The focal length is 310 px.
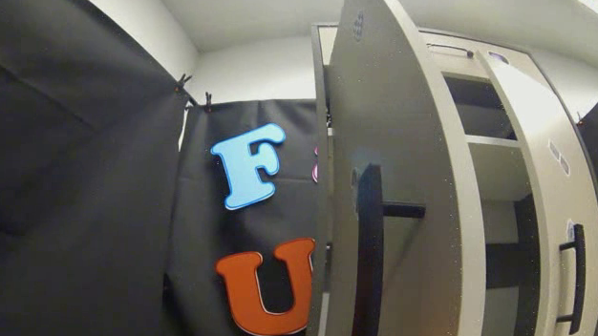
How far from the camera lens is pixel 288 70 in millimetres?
1609

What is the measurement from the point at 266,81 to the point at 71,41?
1.137 meters

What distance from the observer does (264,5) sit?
1548 mm

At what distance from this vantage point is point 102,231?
1.926ft

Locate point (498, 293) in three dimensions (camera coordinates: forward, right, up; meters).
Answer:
(0.544, 0.479, -0.287)

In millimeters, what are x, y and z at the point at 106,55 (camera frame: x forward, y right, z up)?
(625, -456, 350)

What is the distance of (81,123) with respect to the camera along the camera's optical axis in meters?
0.572

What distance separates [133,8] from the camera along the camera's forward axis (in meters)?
1.136

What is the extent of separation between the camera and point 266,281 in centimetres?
78.2

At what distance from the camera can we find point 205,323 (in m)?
0.728

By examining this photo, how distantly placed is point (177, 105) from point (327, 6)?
3.812 feet

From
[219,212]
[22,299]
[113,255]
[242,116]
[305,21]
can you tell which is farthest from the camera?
[305,21]

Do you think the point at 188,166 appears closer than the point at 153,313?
No

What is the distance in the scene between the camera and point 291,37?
1753mm

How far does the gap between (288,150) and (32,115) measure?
0.725 m

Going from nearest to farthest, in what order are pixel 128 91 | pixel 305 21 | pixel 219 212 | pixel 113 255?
1. pixel 113 255
2. pixel 128 91
3. pixel 219 212
4. pixel 305 21

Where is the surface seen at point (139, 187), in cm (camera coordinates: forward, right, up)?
(75.4, -42.5, -4.9)

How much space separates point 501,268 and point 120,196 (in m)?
0.943

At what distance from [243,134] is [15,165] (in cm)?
71.6

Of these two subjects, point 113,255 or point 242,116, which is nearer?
point 113,255

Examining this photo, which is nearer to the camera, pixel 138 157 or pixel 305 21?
pixel 138 157

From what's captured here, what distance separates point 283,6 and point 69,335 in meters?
1.902

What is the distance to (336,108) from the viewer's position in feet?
1.377
